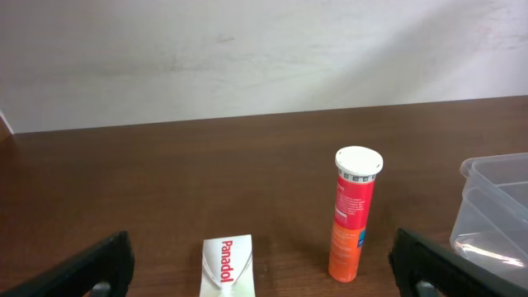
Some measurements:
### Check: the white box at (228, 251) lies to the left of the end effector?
Yes.

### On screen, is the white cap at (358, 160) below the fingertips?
No.

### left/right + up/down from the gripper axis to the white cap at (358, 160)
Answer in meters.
Right 0.071 m, down 0.023 m.

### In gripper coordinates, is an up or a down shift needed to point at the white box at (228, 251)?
Down.

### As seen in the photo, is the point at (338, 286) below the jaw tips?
Yes.

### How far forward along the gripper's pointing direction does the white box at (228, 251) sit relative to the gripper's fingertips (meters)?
0.121 m.

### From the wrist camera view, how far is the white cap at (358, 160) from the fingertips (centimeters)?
12.9 cm.

